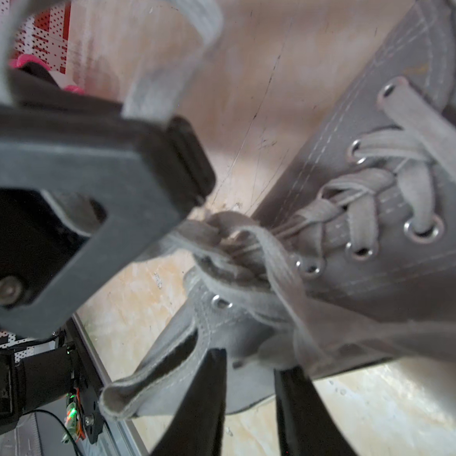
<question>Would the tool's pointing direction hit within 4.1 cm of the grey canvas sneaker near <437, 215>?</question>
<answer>no</answer>
